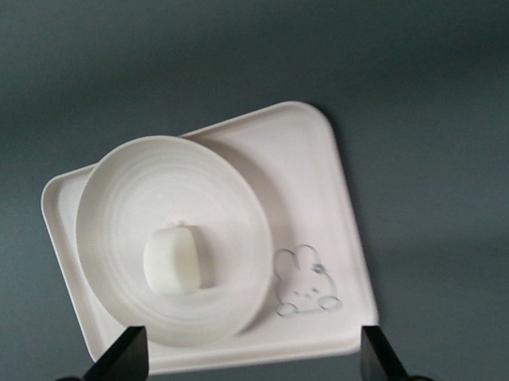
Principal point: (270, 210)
> What is the position of the bun expressed in the camera frame? Axes: x right, y up, z forward. Answer in millimetres.
(-88, -44, 329)
